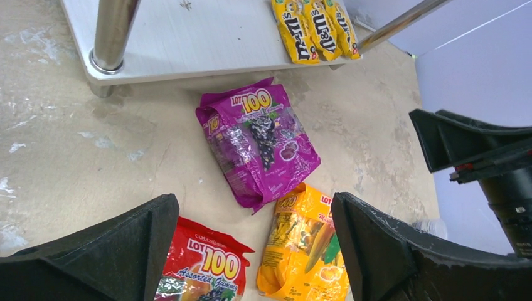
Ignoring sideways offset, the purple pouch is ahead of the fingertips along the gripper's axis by 18 centimetres.
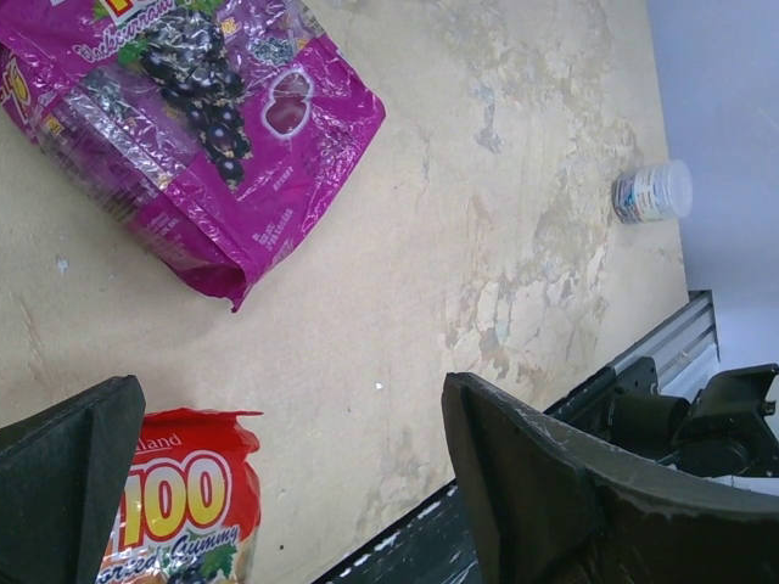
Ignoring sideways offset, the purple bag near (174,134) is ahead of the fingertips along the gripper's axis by 12 centimetres.
